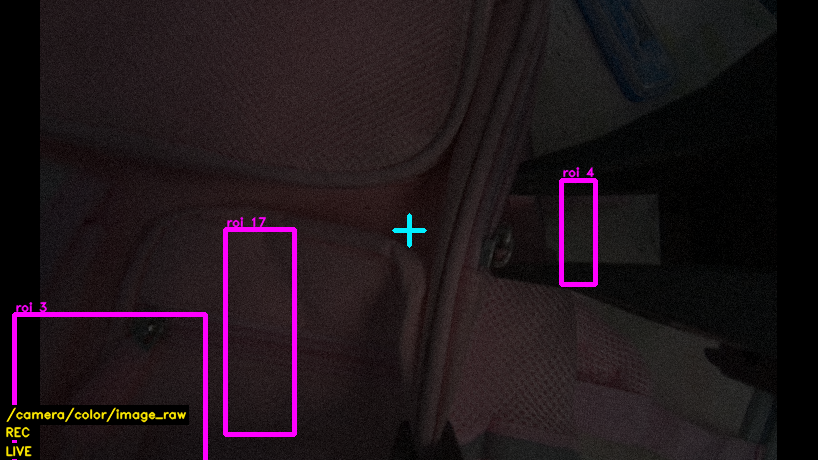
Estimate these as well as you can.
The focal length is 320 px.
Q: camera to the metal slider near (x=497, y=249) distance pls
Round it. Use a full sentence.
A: The camera is separated from the metal slider near (x=497, y=249) by 9 centimeters.
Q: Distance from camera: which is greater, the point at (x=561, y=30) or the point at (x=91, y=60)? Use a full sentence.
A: From the camera's viewpoint, the farther of the point at (x=561, y=30) and the point at (x=91, y=60) is the point at (x=561, y=30).
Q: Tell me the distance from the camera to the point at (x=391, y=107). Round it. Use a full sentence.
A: The range from the camera to the point at (x=391, y=107) is 10 centimeters.
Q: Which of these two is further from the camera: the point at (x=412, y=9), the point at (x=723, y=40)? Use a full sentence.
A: Between the point at (x=412, y=9) and the point at (x=723, y=40), the greater distance from the camera belongs to the point at (x=723, y=40).
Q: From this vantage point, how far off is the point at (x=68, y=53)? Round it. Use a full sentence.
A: The z-distance from the camera to the point at (x=68, y=53) is 11 centimeters.
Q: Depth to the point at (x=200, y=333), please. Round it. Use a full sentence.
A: Seen from the camera, the point at (x=200, y=333) lies at a depth of 11 centimeters.
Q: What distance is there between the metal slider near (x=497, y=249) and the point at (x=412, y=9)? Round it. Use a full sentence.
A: A straight line from the metal slider near (x=497, y=249) to the point at (x=412, y=9) would be 7 centimeters long.
